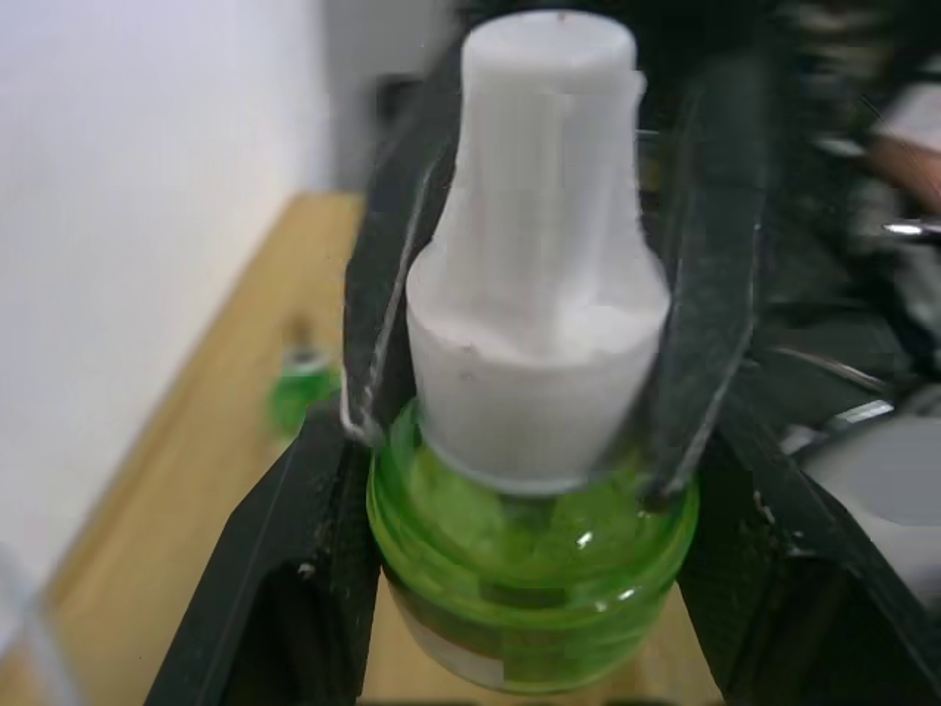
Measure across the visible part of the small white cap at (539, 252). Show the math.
True span ≈ 2.3 cm
Edges: (421, 252), (650, 252)
Span in the image = 650 - 421 = 229 px
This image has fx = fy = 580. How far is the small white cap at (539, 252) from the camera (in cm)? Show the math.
Distance = focal length · true span / span in the image = 580 · 2.3 / 229 = 5.8 cm
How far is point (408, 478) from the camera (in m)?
0.066
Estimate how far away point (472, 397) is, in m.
0.056
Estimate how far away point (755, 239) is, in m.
0.065
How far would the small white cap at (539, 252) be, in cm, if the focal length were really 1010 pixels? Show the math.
Distance = focal length · true span / span in the image = 1010 · 2.3 / 229 = 10.1 cm
